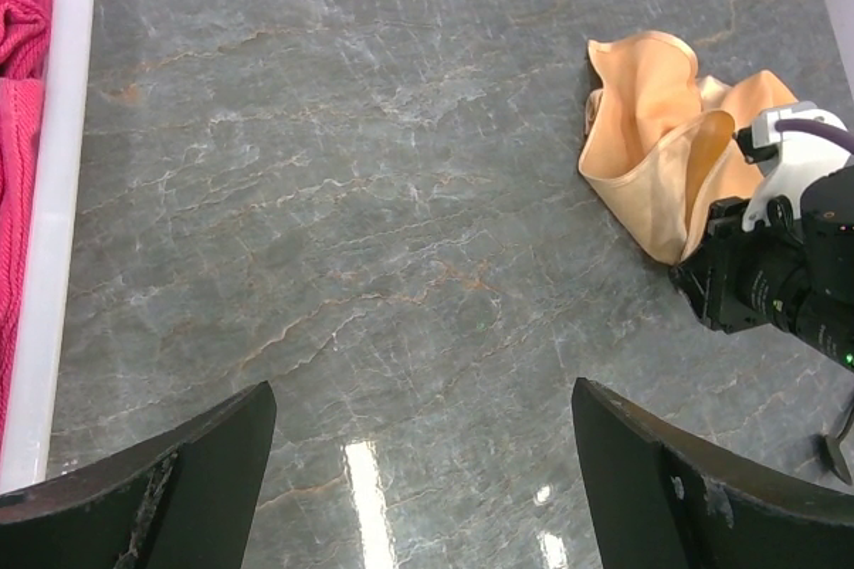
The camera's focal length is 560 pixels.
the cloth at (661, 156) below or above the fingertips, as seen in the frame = above
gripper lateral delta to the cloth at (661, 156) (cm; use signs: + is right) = 19.9
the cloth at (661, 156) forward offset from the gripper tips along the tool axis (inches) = 12.8
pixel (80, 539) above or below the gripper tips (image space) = below
